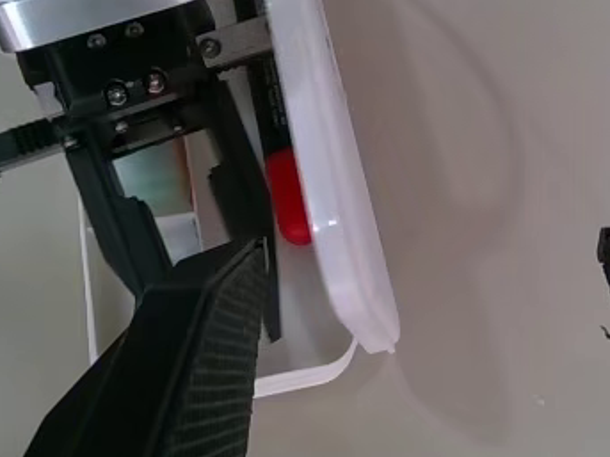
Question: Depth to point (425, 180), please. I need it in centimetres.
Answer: 29.3 cm.

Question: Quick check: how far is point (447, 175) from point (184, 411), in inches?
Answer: 9.5 in.

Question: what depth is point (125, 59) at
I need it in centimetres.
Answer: 17.9 cm.

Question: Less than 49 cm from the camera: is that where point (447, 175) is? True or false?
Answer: True.

